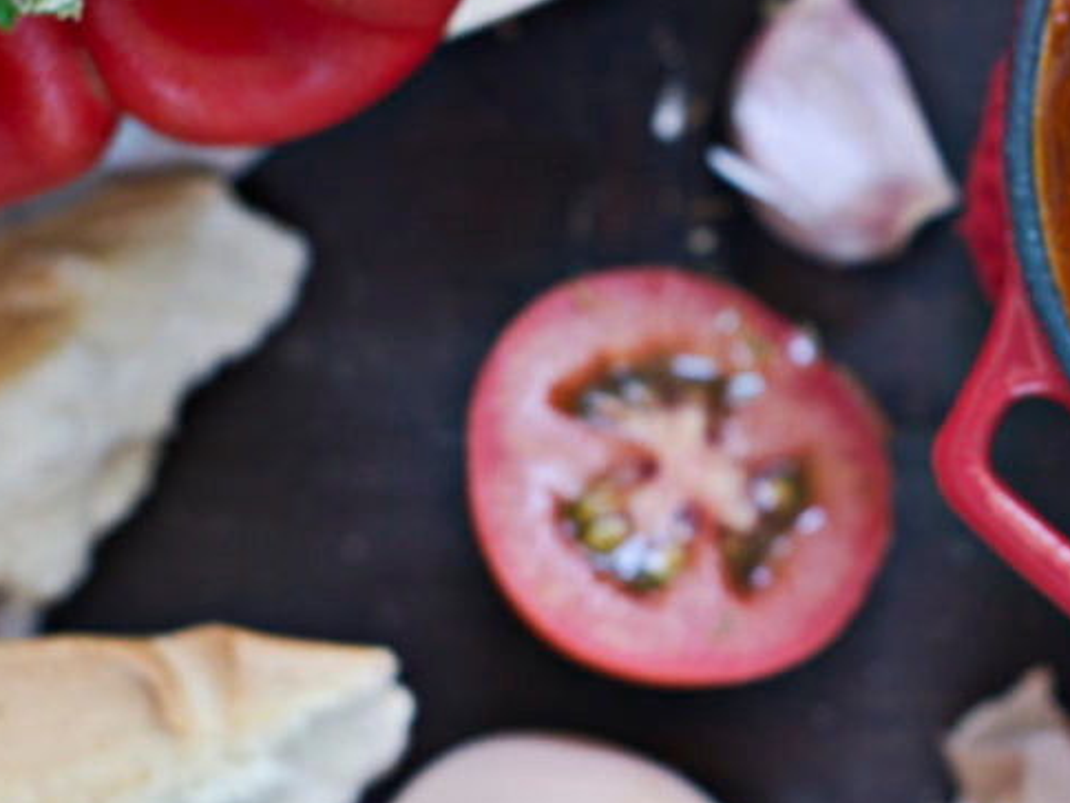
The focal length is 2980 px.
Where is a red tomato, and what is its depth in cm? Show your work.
Location: (673, 481)
Edges: (500, 339), (850, 618)
Span in the image = √((850 - 500)² + (618 - 339)²) = 448 px
True span ≈ 5.6 cm
Distance = focal length · true span / span in the image = 2980 · 5.6 / 448 = 37.2 cm
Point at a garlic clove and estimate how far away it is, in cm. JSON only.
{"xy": [832, 129], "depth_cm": 37.3}
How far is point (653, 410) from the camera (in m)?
0.380
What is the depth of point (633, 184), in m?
0.384
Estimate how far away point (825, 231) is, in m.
0.375
